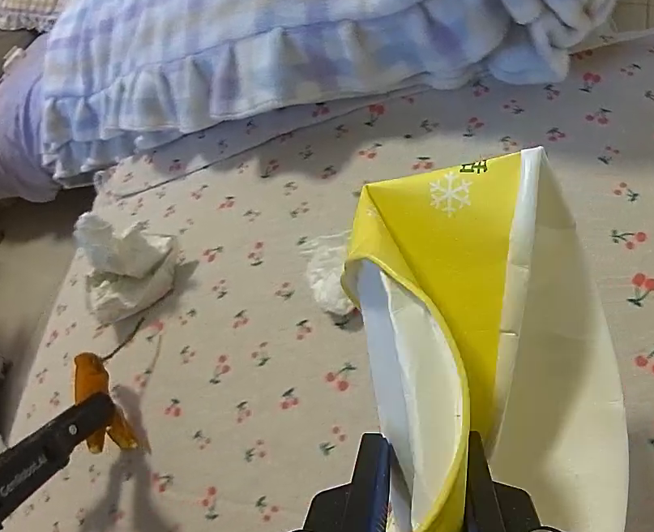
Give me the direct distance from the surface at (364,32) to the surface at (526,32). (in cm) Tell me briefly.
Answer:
About 9.6cm, straight-line.
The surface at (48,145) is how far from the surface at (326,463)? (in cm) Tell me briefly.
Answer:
~56.6cm
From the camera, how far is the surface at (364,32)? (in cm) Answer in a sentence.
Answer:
That's 28.1cm.
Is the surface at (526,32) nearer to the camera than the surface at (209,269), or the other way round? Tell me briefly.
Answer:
The surface at (526,32), by the look of it.
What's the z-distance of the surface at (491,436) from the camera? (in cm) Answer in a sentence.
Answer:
It's 10.2cm away.
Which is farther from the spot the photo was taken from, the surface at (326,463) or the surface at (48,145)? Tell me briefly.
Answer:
the surface at (48,145)
